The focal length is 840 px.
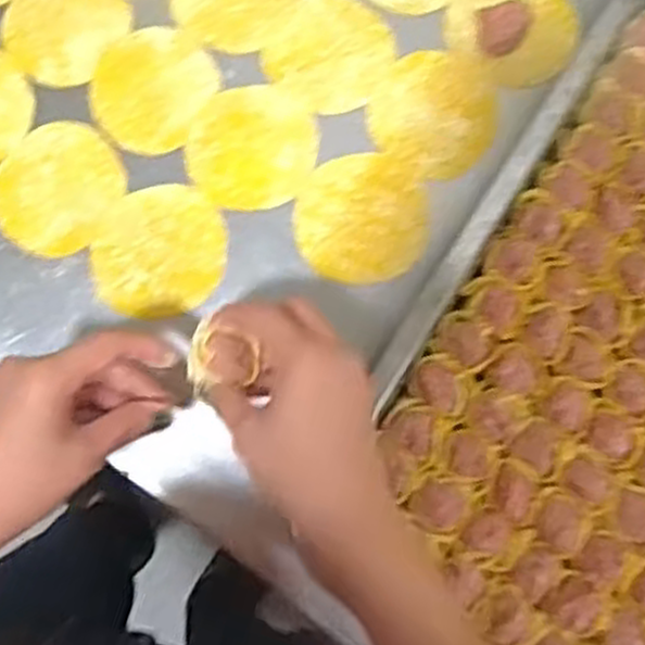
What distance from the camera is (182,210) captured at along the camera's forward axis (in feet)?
1.71

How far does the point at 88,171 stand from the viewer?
1.695 feet

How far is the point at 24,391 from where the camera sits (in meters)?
0.39

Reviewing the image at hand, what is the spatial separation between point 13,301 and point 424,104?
28.7cm

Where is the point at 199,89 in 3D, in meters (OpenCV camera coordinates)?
(-0.081, -0.152, 0.525)

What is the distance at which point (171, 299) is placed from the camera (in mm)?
515

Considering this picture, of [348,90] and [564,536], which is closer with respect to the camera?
[564,536]

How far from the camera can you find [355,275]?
0.52 m

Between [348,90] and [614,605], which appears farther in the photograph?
[348,90]

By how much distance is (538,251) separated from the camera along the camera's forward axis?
0.50 metres

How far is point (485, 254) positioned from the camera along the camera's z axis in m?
0.50

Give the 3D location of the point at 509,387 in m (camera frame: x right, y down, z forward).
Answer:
(0.103, 0.033, 0.491)

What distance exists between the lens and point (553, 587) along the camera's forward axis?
1.583 feet

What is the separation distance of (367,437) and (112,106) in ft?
0.90

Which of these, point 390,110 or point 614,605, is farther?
point 390,110

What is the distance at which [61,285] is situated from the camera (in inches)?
20.13

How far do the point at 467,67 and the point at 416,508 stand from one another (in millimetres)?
271

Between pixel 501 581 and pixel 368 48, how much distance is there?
32.3cm

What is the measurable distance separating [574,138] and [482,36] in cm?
9.0

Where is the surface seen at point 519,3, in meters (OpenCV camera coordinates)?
(0.127, -0.207, 0.527)

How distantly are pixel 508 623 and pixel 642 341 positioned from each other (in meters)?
0.17
